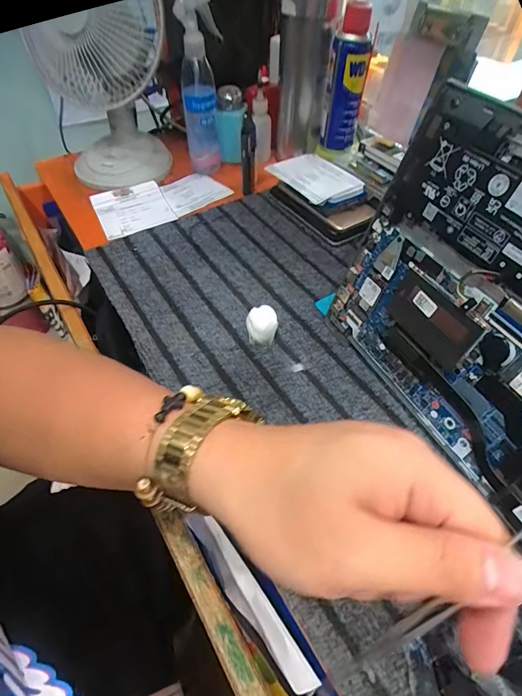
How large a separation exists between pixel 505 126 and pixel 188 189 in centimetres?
47.0

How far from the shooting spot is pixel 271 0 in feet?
1.827

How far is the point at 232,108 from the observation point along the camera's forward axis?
61.3 cm

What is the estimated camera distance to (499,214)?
0.835 feet

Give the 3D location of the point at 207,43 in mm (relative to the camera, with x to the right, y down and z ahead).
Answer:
(-72, -412, 518)

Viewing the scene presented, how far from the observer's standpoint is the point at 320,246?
1.723 feet

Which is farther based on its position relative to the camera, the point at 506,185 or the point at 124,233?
the point at 124,233

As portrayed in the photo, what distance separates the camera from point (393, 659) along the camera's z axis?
25.3 cm

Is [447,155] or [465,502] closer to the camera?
[465,502]

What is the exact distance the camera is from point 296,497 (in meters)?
0.159

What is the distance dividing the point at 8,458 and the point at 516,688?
1.170ft

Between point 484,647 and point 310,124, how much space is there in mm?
664

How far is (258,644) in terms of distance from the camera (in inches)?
12.38

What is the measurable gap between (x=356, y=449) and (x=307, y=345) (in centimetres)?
25.4

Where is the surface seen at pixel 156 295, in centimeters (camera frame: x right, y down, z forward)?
(-12.3, -6.2, 46.0)

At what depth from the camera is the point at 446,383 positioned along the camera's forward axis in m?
0.319

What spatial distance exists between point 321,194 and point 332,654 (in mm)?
465

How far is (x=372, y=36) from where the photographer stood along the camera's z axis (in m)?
0.500

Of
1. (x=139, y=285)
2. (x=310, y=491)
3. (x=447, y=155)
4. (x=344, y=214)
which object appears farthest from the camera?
(x=344, y=214)

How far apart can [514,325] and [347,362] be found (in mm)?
163

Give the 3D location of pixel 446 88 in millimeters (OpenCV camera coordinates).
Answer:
(132, -185, 275)

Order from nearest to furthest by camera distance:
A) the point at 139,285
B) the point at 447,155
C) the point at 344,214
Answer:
1. the point at 447,155
2. the point at 139,285
3. the point at 344,214

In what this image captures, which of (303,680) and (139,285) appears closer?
(303,680)
